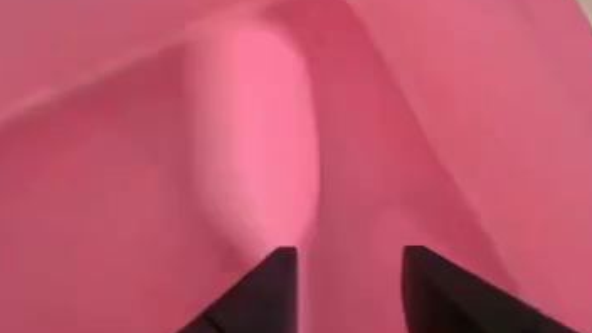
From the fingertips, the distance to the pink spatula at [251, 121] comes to 2.6 in.
